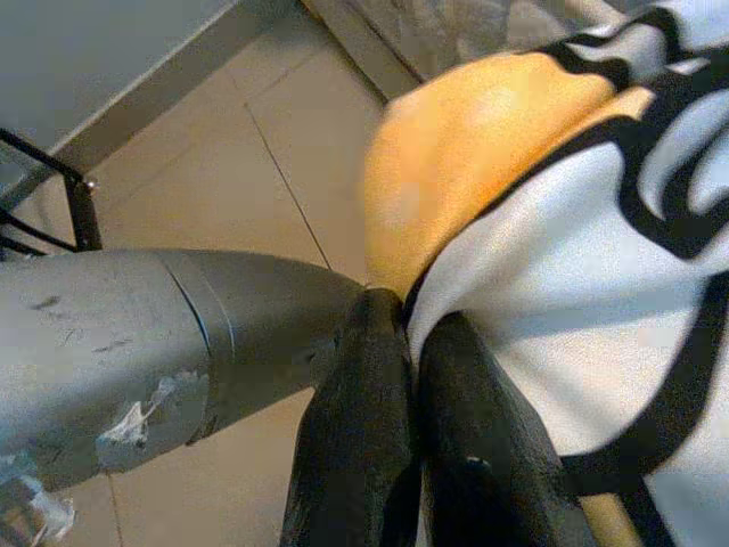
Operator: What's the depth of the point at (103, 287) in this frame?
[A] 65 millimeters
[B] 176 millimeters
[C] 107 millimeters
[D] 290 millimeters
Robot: B
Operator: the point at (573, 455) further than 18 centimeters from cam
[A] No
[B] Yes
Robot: A
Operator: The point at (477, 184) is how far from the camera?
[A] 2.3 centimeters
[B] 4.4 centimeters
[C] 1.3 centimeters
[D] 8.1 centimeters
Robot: D
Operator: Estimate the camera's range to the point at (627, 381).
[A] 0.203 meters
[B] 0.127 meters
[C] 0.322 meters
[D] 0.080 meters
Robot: D
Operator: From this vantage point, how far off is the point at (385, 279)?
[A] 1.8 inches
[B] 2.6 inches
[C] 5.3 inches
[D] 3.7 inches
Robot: D
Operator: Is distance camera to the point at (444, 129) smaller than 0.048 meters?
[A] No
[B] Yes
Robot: A
